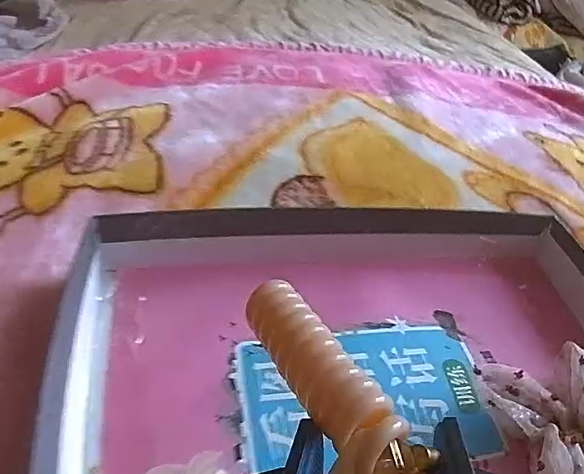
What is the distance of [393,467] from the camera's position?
0.117 m

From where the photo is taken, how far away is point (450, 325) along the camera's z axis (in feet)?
0.915

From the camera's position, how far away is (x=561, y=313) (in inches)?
11.77

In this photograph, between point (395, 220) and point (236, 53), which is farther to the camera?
point (236, 53)

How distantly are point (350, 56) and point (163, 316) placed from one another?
0.511 metres

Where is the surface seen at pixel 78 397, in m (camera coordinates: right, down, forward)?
(-0.100, 0.069, 0.213)

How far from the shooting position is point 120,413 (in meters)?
0.219

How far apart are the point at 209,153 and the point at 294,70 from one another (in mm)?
236

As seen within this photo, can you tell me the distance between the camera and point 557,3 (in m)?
1.410

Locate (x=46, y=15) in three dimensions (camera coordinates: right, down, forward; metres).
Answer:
(-0.444, -0.403, 0.777)

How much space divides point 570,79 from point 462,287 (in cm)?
130.3

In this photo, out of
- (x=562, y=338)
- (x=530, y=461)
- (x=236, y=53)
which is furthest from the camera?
(x=236, y=53)

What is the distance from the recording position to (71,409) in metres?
0.201

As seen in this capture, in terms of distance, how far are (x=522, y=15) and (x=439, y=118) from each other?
117.4 cm

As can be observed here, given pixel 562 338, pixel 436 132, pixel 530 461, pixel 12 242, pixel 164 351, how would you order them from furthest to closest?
pixel 436 132
pixel 12 242
pixel 562 338
pixel 164 351
pixel 530 461

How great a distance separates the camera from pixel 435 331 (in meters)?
0.272

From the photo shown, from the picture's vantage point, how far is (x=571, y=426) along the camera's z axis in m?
0.201

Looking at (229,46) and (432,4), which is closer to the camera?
(229,46)

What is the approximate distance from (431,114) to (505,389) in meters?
0.385

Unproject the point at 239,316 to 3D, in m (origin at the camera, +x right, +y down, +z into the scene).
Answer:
(-0.029, 0.042, 0.273)

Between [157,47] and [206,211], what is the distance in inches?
17.31

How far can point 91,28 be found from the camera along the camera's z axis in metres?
0.792
